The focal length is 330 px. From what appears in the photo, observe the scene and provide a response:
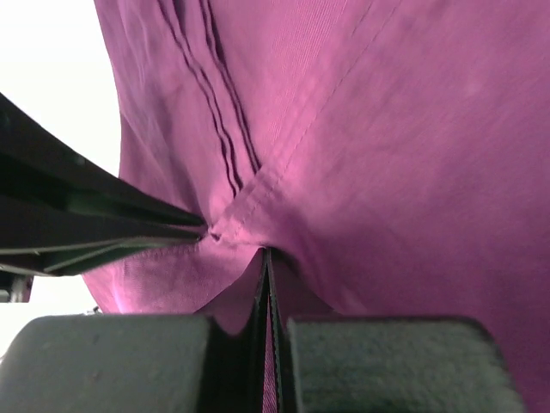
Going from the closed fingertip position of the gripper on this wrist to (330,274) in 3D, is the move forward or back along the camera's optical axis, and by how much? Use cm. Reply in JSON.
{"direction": "back", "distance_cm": 2.2}

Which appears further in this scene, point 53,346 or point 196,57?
point 196,57

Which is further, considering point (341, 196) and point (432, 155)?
point (341, 196)

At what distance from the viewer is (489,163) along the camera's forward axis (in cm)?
7.6

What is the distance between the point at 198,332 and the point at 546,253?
0.267 ft

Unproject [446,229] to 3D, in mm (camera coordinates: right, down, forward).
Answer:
(48, 7, 90)

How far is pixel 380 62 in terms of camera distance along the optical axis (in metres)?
0.086

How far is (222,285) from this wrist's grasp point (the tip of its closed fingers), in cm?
4.4

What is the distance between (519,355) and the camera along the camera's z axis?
0.087 meters

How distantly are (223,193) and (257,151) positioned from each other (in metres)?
0.032

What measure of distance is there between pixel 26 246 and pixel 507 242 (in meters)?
0.155

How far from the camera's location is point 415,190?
0.093 metres

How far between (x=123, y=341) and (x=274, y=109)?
9.9 centimetres

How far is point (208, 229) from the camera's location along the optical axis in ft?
0.601

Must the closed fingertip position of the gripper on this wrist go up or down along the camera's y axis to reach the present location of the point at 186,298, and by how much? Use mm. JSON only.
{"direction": "down", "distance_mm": 35}

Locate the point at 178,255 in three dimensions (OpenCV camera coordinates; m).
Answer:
(-0.057, 0.031, 0.205)

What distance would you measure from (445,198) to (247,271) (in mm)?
62

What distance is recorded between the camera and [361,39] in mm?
87

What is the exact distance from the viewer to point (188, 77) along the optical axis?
14.4 centimetres

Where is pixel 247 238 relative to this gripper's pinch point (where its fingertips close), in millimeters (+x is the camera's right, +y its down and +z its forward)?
(-9, -5, 0)

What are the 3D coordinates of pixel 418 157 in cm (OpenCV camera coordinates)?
(3.9, -1.3, 8.9)

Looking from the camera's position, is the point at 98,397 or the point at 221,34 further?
the point at 221,34

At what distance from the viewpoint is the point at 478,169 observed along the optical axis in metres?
0.079

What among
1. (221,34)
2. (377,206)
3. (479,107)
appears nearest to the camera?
(479,107)

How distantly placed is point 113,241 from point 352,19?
0.453 ft

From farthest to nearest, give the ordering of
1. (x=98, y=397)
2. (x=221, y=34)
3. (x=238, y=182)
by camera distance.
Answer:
(x=238, y=182) > (x=221, y=34) > (x=98, y=397)

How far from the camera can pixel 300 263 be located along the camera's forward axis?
5.23 inches
